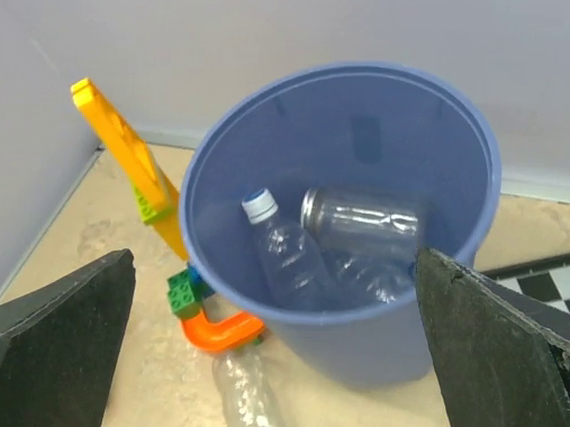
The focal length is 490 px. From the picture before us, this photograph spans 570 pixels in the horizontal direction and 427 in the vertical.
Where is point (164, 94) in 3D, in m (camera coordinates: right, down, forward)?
(-0.197, -0.194, 0.788)

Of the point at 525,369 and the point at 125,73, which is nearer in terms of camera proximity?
the point at 525,369

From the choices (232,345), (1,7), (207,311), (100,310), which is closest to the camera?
(100,310)

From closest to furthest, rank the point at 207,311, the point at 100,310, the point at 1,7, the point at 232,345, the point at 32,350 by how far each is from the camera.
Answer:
the point at 32,350 < the point at 100,310 < the point at 232,345 < the point at 207,311 < the point at 1,7

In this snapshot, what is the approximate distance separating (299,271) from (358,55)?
0.269 meters

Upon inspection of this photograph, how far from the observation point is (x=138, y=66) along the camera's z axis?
748 millimetres

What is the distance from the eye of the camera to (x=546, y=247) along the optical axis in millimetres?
575

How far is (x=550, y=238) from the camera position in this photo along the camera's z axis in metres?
0.580

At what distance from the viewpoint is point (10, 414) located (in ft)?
0.255

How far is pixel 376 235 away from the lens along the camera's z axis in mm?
504

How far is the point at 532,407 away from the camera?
0.085 metres

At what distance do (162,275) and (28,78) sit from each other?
0.419 metres

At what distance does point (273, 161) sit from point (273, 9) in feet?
0.645

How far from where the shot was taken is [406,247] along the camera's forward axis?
49.0 cm

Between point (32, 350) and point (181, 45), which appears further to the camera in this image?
point (181, 45)

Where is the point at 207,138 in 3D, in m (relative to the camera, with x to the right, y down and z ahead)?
(-0.068, -0.066, 0.426)

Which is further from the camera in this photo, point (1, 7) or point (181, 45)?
point (1, 7)

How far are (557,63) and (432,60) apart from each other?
0.122m

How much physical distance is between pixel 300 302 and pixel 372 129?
7.19 inches

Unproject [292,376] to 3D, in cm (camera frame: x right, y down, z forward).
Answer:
(0.9, 19.0, 57.2)

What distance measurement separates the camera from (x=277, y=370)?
58.2cm

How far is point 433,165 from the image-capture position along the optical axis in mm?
457

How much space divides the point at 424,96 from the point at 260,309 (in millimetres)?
226
